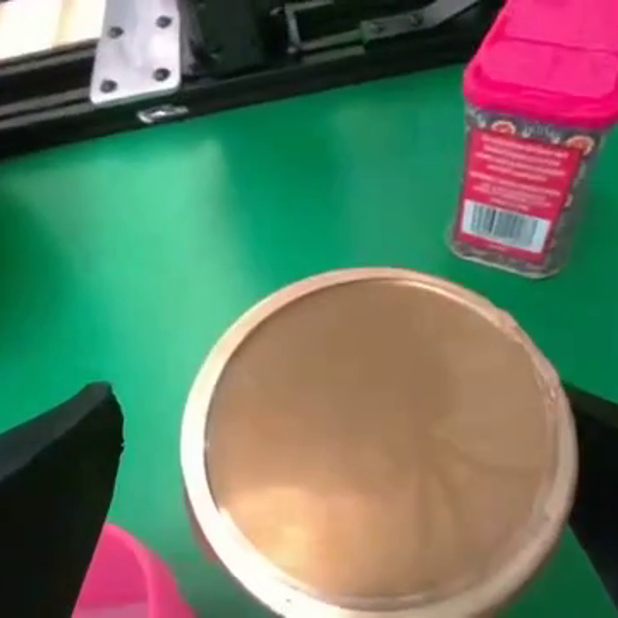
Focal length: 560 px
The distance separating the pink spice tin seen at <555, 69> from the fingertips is 0.129 m.
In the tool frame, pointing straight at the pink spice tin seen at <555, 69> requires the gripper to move up.
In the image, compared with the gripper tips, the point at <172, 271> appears higher.
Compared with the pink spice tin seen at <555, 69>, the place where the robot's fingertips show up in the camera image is lower.
